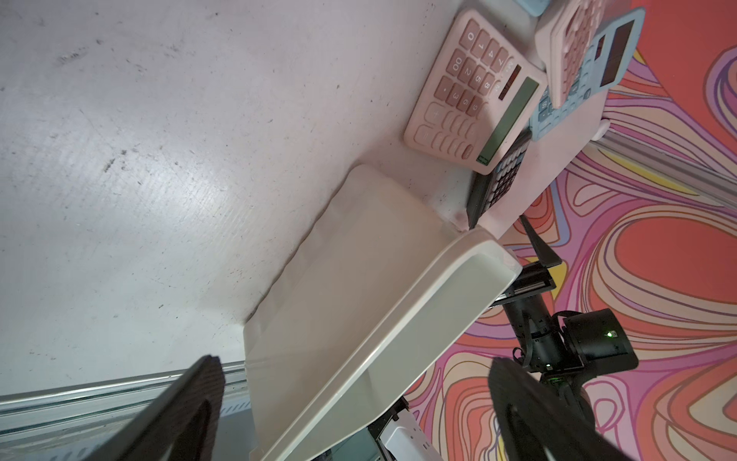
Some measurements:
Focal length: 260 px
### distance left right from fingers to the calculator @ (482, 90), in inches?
4.5 in to the right

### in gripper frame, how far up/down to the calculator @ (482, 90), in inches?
3.4 in up

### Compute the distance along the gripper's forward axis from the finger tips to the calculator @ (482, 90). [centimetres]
23.3 cm

